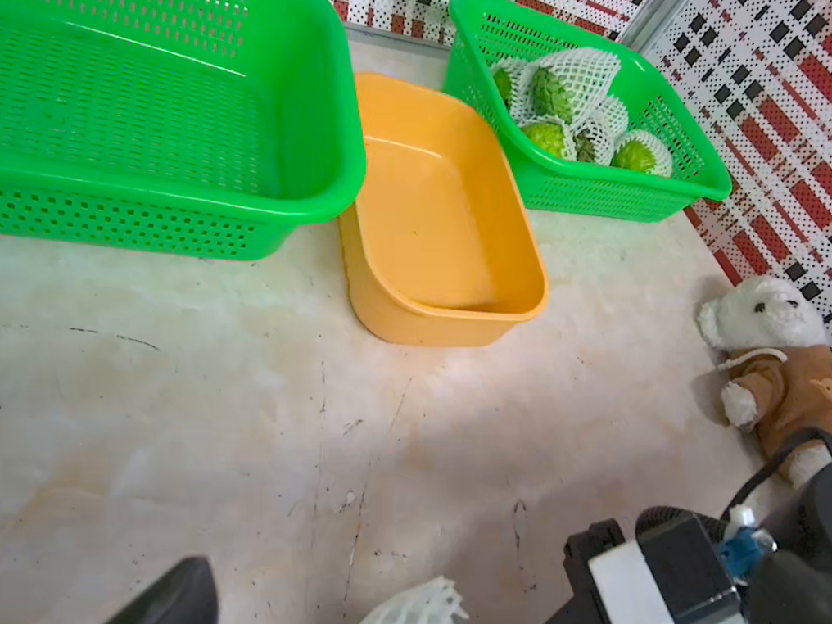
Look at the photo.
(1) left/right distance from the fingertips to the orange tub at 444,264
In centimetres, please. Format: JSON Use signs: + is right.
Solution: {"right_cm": -3.4}
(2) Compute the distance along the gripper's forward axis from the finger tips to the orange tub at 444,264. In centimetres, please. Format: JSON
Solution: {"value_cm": 38.6}
